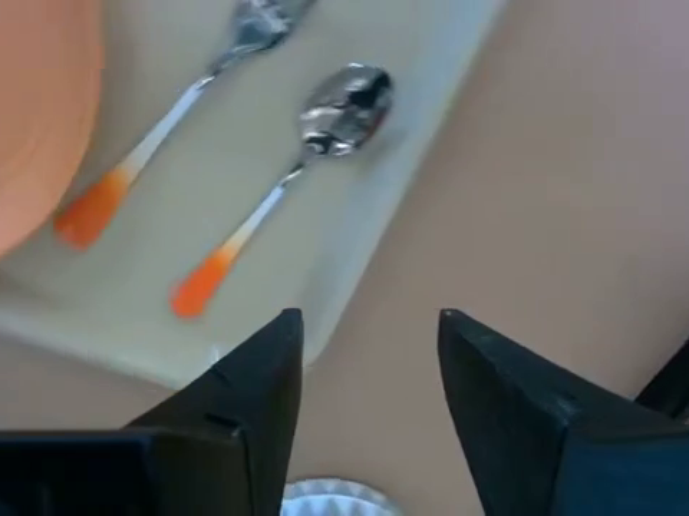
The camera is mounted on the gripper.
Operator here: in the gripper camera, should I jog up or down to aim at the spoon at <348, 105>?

To aim directly at the spoon at <348, 105>, the end effector must shift, in its own camera frame, up.

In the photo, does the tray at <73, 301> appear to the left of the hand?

Yes.

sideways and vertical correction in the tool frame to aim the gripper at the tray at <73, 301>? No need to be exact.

In the tool frame, pointing the fingers straight at the tray at <73, 301> calls for a shift of 17 cm to the left and 7 cm down.

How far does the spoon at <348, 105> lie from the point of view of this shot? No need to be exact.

The spoon at <348, 105> lies at roughly 23 cm from the camera.

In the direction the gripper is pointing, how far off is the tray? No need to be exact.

To be level with the tray, the gripper must still advance 15 cm.

